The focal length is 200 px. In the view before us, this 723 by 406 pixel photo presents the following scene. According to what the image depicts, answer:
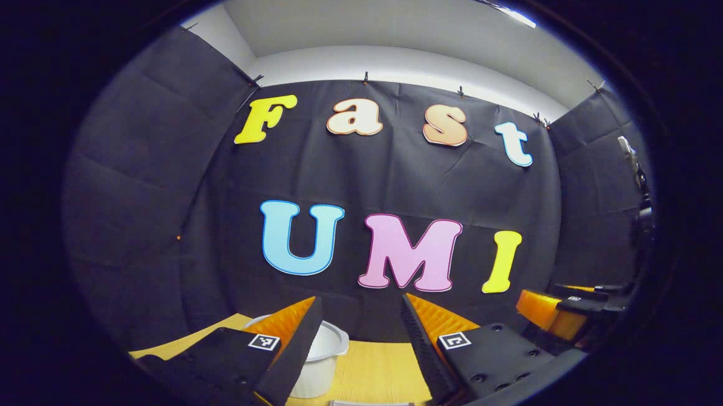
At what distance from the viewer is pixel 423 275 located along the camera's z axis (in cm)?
46.9

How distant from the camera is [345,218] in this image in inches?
20.27

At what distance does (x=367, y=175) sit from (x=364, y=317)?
448 millimetres

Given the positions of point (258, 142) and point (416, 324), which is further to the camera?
point (258, 142)

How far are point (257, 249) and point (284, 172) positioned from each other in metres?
0.27

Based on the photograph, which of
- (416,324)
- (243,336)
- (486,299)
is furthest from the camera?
(486,299)

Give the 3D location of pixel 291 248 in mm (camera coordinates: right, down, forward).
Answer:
(-190, 137, 501)

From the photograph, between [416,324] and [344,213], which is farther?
[344,213]

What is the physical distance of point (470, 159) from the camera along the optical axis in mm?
544

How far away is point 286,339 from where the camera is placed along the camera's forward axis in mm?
69

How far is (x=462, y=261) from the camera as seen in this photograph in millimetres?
472

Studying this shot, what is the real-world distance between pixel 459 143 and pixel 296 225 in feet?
1.85

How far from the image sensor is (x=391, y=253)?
483mm

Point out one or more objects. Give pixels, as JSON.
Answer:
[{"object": "grey-white ceiling", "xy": [364, 18]}]

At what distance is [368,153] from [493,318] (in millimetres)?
717

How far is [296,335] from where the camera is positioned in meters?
0.08

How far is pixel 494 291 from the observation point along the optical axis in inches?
17.48

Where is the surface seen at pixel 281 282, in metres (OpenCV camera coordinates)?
(-0.228, 0.258, 0.495)
